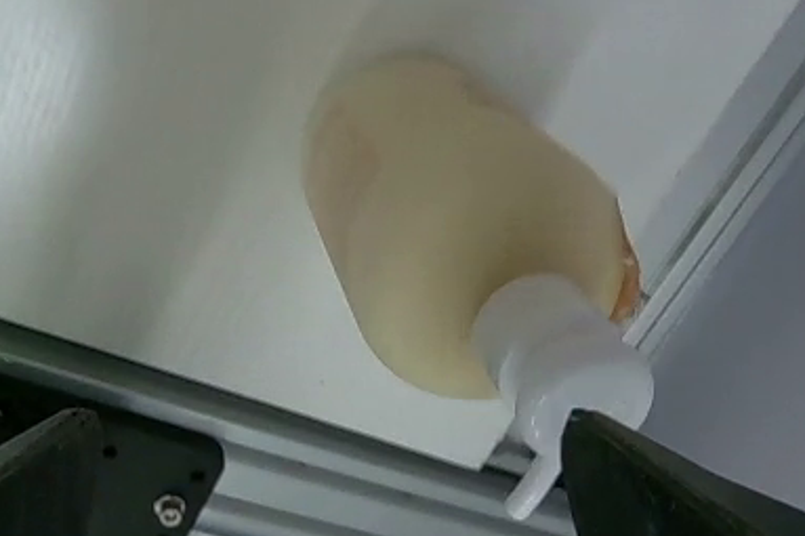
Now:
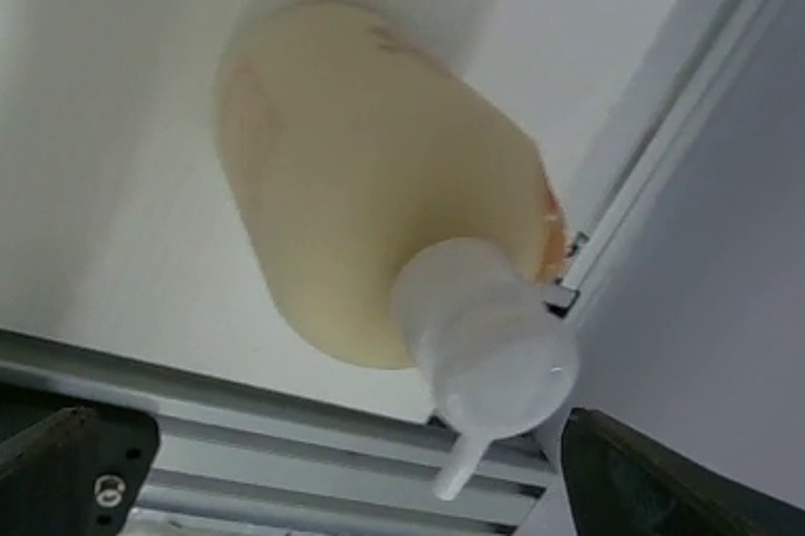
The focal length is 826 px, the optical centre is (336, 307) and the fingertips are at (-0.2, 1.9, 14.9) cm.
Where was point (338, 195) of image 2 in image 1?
[429, 230]
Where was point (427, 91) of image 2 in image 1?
[513, 139]
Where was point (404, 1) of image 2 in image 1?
[488, 60]
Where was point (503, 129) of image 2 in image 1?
[584, 176]
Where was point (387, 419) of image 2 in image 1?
[445, 463]
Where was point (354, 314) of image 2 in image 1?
[437, 342]
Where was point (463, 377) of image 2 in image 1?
[542, 400]
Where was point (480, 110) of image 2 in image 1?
[562, 158]
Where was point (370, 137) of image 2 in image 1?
[462, 177]
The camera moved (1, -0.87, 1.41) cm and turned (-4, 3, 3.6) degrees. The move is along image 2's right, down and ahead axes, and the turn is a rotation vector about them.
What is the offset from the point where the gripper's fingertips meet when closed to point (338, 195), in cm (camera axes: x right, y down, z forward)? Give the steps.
Same point in image 1: (429, 230)
Lens distortion: small
Corrected for the turn = (429, 230) rotated by (4, -3, -3.6) degrees = (379, 167)
Disparity in x = 379 - 338 = 41 px
Pixels from centre = 379 - 336 = 43 px
Depth = (focal length * move right - pixels from centre * move ahead) / disparity = (826 * 1 - 43 * 1.41) / 41 = (826 - 60.63) / 41 = 765.37 / 41 = 18.7 cm
Right of the camera = (x - centre x) * depth / focal length = (338 - 336) * 18.7 / 826 = 0.0 cm
Down from the camera = (y - centre y) * depth / focal length = (195 - 307) * 18.7 / 826 = -2.5 cm
From the fingertips = (right, down, depth) - fingertips = (0.0, -2.5, 18.7) - (-0.2, 1.9, 14.9) = (0.2, -4.4, 3.8) cm
Between the fingers? no
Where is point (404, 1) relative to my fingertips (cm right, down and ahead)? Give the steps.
Same point in image 1: (488, 60)
Lens distortion: small
Corrected for the turn = (488, 60) rotated by (4, -3, -3.6) degrees = (429, -10)
Disparity in x = 429 - 404 = 25 px
Pixels from centre = 429 - 336 = 93 px
Depth = (focal length * move right - pixels from centre * move ahead) / disparity = (826 * 1 - 93 * 1.41) / 25 = (826 - 131.13) / 25 = 694.87 / 25 = 27.8 cm
Right of the camera = (x - centre x) * depth / focal length = (404 - 336) * 27.8 / 826 = 2.3 cm
Down from the camera = (y - centre y) * depth / focal length = (1 - 307) * 27.8 / 826 = -10.3 cm
From the fingertips = (right, down, depth) - fingertips = (2.3, -10.3, 27.8) - (-0.2, 1.9, 14.9) = (2.5, -12.2, 12.9) cm
Between the fingers? no
